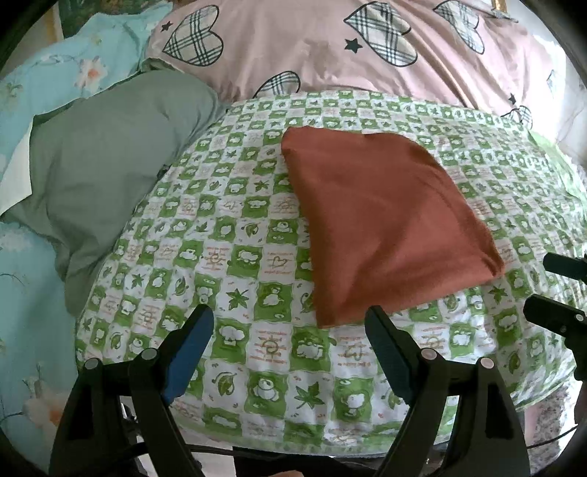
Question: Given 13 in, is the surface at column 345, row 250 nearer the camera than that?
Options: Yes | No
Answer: Yes

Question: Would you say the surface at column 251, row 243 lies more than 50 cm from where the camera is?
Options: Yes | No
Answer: No

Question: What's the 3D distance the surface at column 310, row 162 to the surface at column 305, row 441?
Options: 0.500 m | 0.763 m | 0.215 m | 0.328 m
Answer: 0.328 m

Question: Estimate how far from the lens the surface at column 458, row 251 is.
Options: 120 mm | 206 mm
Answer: 206 mm

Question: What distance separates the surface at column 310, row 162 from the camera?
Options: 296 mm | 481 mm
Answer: 296 mm

